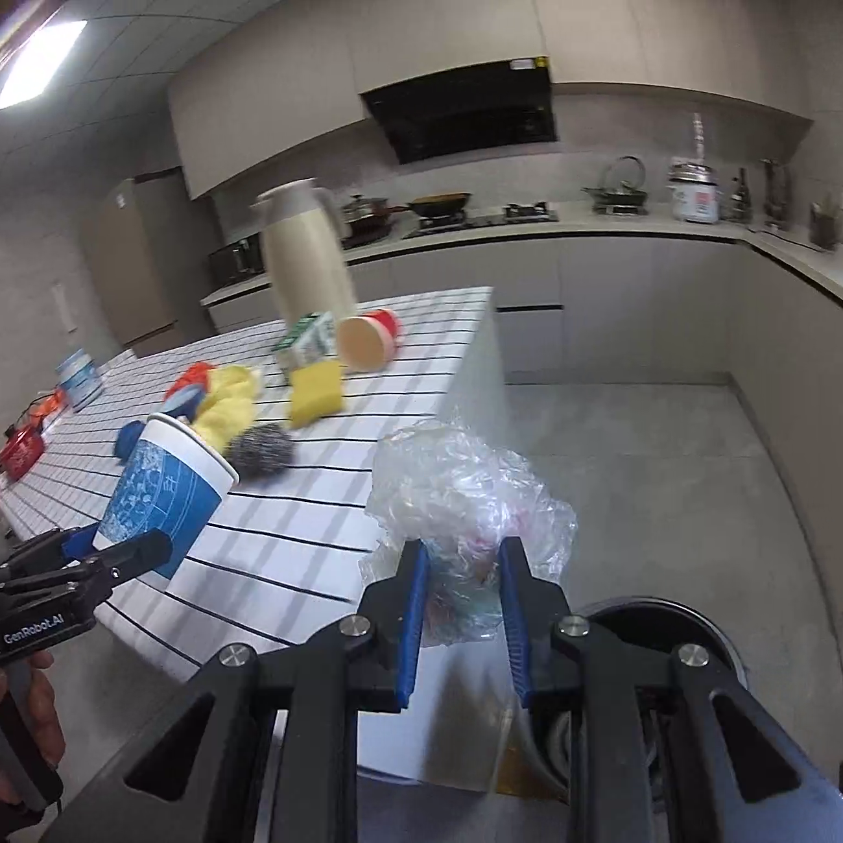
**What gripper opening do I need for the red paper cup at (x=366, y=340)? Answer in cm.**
A gripper closing on the red paper cup at (x=366, y=340) needs an opening of about 7.4 centimetres.

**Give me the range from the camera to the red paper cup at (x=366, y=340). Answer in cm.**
The scene depth at the red paper cup at (x=366, y=340) is 43.6 centimetres.

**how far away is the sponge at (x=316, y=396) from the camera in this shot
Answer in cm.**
The sponge at (x=316, y=396) lies at roughly 39.0 centimetres from the camera.

